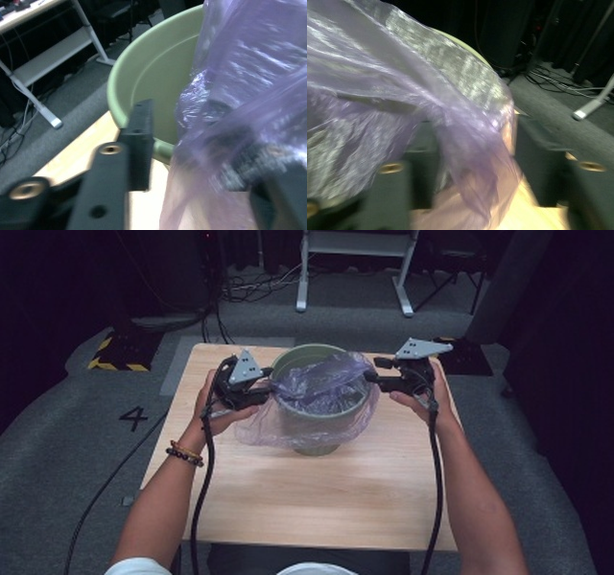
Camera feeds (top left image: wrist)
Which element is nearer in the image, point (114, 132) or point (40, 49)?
point (114, 132)

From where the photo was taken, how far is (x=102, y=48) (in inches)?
80.47

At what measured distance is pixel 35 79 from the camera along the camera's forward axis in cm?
174.8

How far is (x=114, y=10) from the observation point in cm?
179.9

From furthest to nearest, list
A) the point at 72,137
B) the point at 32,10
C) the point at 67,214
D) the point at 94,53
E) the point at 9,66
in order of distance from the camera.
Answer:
the point at 94,53
the point at 9,66
the point at 72,137
the point at 32,10
the point at 67,214

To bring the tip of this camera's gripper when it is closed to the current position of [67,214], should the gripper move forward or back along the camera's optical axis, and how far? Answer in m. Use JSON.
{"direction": "back", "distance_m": 0.050}

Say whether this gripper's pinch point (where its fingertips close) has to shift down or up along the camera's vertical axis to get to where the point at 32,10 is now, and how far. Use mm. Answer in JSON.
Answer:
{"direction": "up", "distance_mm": 622}

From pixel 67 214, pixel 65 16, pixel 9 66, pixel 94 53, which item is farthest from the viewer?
pixel 94 53

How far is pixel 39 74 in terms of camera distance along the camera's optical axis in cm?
176.5

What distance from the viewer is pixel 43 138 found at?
1.58 m

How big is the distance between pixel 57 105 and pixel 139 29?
3.856 ft

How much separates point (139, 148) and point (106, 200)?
3.3 cm

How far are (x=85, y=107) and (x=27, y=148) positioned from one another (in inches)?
19.57

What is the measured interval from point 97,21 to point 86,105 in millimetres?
794

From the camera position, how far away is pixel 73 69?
2156 millimetres

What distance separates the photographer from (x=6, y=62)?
1.69 meters

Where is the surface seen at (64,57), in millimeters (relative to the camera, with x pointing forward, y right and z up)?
(1882, -783, 506)

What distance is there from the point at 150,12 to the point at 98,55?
69.2 cm

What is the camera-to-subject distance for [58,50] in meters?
1.86

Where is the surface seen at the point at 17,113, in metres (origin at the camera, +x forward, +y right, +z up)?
(1.893, -1.197, 0.013)

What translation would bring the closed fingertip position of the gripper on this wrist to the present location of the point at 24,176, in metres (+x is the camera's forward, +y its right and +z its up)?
(1.247, -0.834, -0.387)

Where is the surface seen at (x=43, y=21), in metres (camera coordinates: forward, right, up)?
(1.791, -0.922, 0.788)

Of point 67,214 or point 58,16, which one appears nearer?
point 67,214

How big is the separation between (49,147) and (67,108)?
1.281 feet

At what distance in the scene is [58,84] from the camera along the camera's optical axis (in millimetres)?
2065

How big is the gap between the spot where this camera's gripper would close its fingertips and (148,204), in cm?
22.5

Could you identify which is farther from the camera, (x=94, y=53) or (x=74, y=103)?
(x=94, y=53)
